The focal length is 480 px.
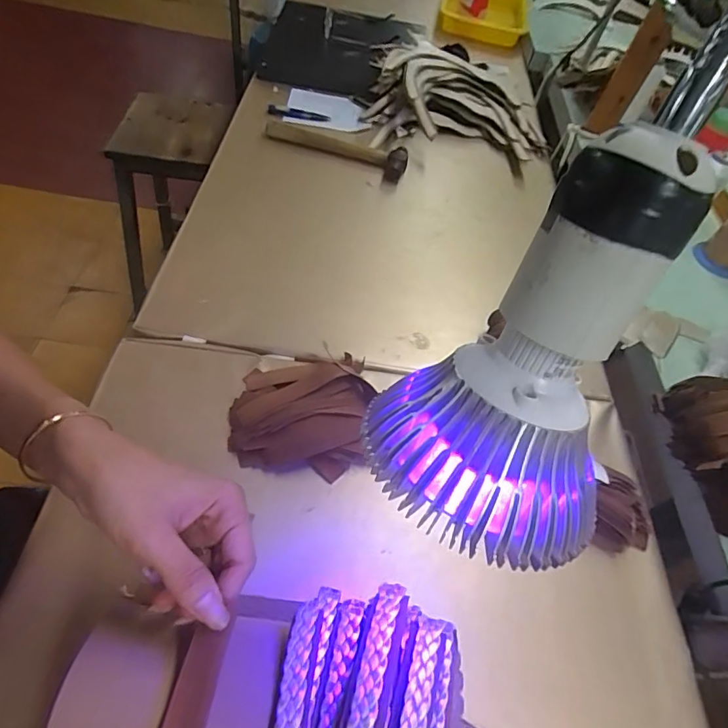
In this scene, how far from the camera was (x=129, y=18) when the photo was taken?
2241 mm

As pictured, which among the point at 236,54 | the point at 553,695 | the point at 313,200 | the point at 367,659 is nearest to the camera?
the point at 367,659

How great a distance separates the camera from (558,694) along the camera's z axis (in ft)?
1.167

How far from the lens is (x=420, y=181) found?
717 mm

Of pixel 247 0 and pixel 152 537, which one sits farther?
pixel 247 0

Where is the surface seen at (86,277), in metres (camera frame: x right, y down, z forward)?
(-0.779, -0.241, 1.337)

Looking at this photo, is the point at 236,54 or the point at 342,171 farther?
the point at 236,54

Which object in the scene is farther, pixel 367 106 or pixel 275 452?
pixel 367 106

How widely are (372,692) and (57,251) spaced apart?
5.050 feet

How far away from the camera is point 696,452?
431 millimetres

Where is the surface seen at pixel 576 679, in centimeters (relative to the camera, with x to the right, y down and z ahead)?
(16.2, 24.0, 36.3)

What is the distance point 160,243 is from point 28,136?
783mm

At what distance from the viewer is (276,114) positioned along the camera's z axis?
75.1 centimetres

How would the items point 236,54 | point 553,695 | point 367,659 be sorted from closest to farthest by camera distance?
point 367,659 < point 553,695 < point 236,54

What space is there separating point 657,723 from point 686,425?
0.242 meters

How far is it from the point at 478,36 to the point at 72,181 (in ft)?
5.003

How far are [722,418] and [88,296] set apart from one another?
141.9 centimetres

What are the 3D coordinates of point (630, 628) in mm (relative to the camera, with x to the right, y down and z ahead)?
(218, 216, 390)

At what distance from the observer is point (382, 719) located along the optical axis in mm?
226

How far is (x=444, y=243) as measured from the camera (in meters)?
0.617

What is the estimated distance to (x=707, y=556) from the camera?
1.408ft

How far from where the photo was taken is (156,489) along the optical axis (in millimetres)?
260

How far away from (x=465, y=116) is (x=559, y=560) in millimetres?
801
